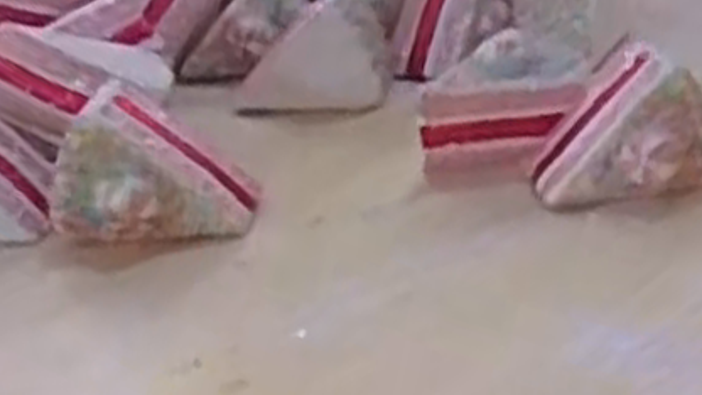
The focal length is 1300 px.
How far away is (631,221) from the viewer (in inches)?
23.27

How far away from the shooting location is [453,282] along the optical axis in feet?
1.83

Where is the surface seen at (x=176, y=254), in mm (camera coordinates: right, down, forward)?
(-78, 25, 597)

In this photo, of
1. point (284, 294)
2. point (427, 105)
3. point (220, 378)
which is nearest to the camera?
point (220, 378)

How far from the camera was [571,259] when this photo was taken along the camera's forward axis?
1.868 ft

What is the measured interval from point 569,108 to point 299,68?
173mm

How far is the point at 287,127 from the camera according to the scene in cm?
72.9

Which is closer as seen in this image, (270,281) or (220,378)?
(220,378)

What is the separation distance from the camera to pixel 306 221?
0.62m

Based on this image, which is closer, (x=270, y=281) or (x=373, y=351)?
(x=373, y=351)

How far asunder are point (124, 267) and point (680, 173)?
256mm

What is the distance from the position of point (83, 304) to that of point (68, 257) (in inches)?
1.71

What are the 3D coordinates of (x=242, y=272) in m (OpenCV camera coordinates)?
(-0.047, 0.033, 0.578)

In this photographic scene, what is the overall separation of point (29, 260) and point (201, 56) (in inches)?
8.48

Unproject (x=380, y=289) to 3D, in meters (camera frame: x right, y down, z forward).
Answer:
(0.013, 0.039, 0.556)

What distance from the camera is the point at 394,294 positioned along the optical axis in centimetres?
55.2

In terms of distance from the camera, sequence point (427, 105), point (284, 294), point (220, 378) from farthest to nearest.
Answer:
1. point (427, 105)
2. point (284, 294)
3. point (220, 378)

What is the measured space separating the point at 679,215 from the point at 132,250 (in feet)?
0.81

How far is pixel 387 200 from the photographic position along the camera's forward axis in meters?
0.64

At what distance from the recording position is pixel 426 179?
646 millimetres

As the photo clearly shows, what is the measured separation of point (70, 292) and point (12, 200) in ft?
0.23

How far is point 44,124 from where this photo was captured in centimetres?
66.7
